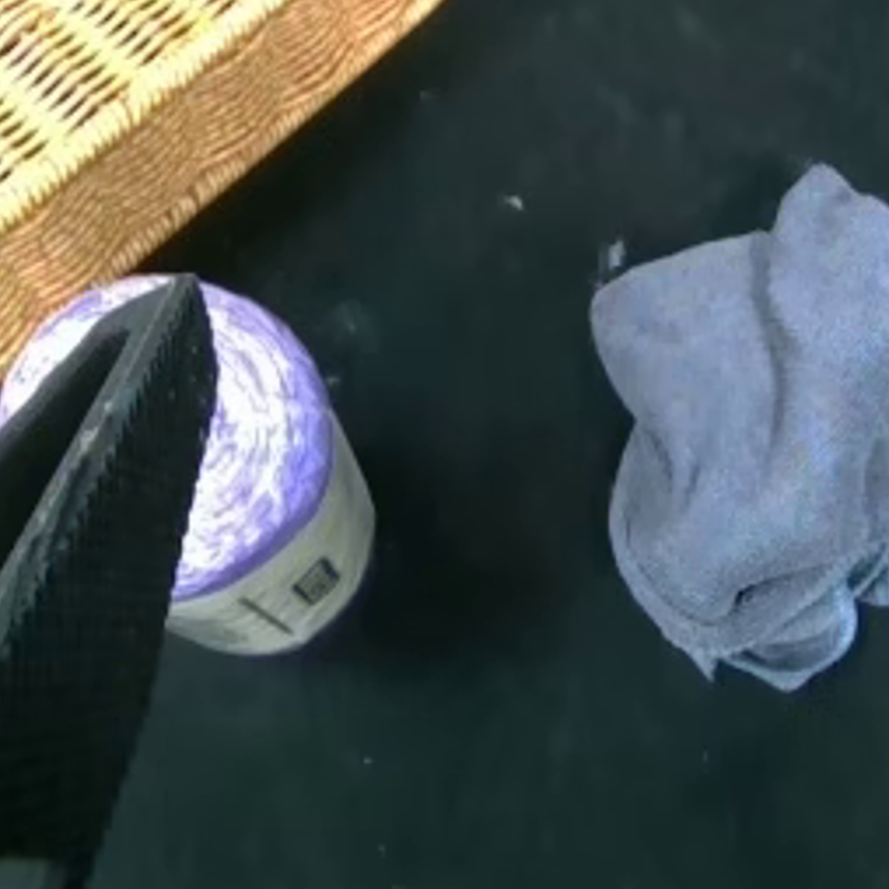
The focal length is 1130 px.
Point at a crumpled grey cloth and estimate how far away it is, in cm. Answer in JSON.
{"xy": [789, 463], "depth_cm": 26.8}
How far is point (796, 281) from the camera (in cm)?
29.2
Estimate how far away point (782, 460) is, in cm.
26.9
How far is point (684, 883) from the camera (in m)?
0.287
